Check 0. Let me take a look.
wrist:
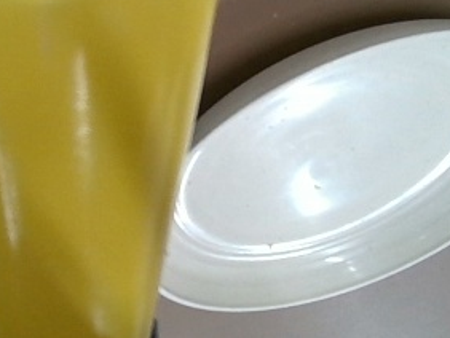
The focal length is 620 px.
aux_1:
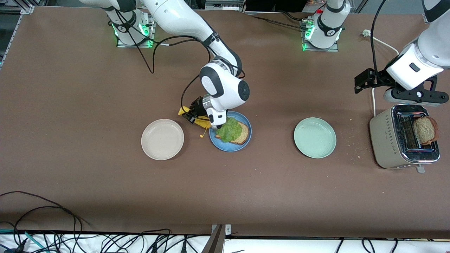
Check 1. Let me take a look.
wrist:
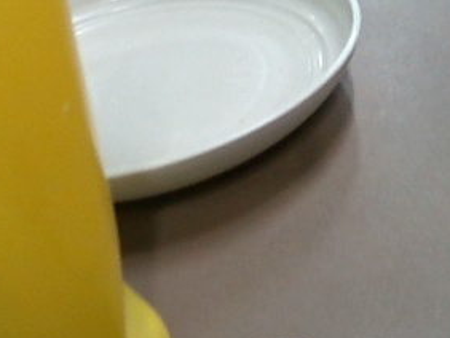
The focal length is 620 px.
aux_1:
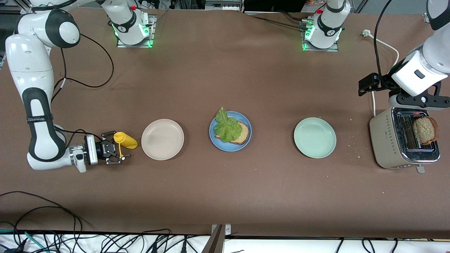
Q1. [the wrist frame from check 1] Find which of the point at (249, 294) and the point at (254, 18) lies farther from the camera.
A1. point at (254, 18)

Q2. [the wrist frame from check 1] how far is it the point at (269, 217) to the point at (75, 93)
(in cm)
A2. 11.4

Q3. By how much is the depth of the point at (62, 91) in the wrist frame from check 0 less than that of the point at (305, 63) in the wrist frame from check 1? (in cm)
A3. 19.2

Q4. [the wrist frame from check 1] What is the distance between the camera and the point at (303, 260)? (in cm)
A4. 18.9

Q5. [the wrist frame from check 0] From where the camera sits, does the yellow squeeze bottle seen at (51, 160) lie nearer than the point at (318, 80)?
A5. Yes

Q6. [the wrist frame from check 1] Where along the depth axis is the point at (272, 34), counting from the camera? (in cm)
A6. 28.6

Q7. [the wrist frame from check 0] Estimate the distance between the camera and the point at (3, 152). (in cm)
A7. 7.0

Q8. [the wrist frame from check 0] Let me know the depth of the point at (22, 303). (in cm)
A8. 8.2

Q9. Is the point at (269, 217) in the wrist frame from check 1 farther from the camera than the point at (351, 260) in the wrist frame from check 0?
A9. No

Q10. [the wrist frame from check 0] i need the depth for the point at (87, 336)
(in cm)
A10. 8.9

